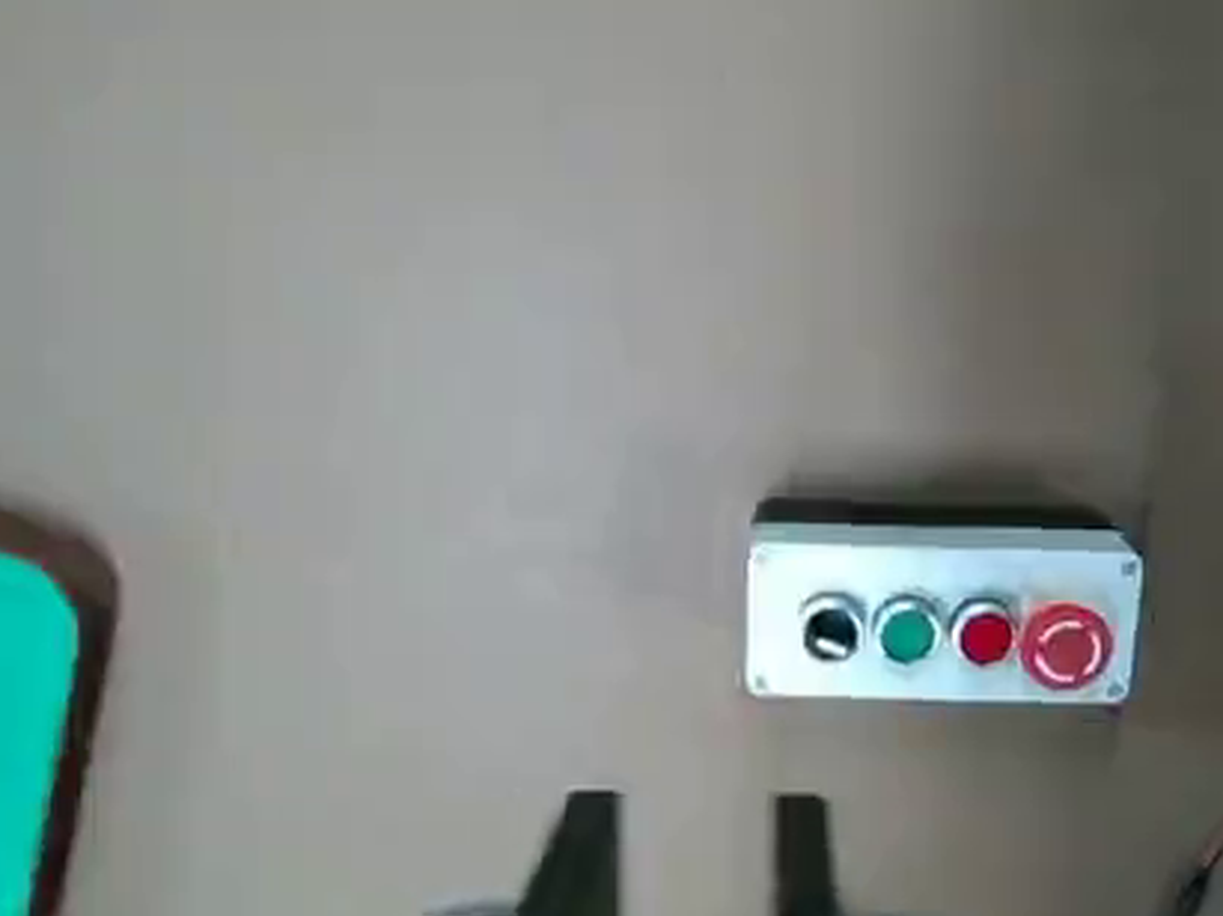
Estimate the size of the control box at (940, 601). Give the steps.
Real span ≈ 17.2 cm
Edge pixels: (744, 596), (1139, 608)
Span in the image = √((1139 - 744)² + (608 - 596)²) = 395 px
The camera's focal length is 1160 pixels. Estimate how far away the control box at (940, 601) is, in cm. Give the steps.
Distance = focal length · real span / span in the image = 1160 · 17.2 / 395 = 50.5 cm
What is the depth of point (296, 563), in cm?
57.6
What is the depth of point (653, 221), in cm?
52.8
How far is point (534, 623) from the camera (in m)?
0.581
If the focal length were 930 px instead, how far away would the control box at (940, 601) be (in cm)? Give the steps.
Distance = focal length · real span / span in the image = 930 · 17.2 / 395 = 40.5 cm
